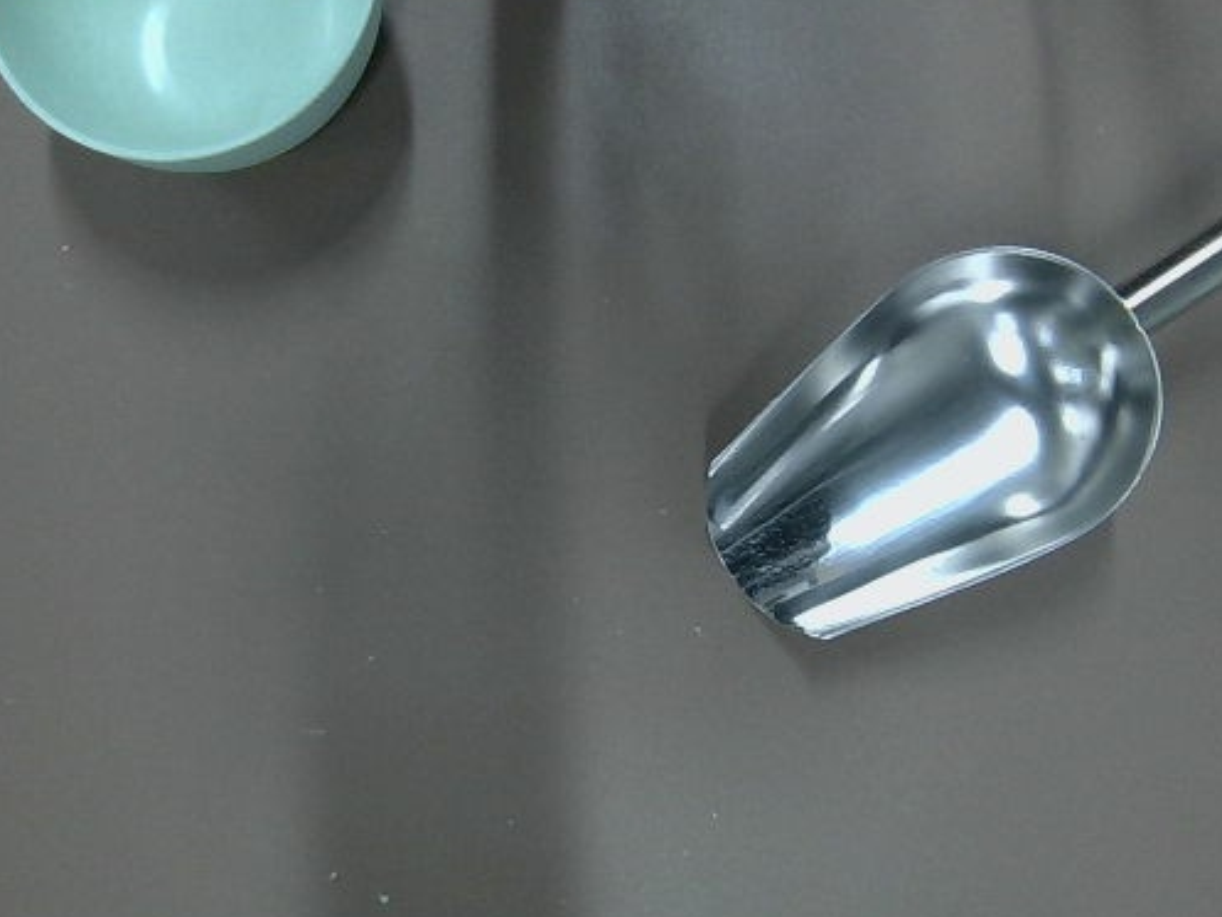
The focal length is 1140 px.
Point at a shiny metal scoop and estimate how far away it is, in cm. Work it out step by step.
Pixel: (935, 443)
Endpoints: (1008, 247), (1130, 491)
Size in pixels = sqrt((1130 - 1008)^2 + (491 - 247)^2) = 273 px
True size: about 8.7 cm
Depth = focal length * true size / size in pixels = 1140 * 8.7 / 273 = 36.3 cm
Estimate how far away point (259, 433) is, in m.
0.411
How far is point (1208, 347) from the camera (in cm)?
39.4
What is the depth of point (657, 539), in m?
0.400
